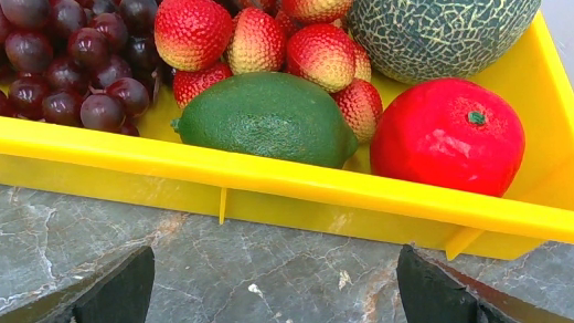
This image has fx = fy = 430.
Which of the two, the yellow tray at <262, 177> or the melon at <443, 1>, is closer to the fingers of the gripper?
The yellow tray
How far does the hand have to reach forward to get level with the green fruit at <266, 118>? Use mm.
76 millimeters
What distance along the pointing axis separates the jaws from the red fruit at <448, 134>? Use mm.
73 millimeters
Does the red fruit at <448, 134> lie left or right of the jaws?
Right
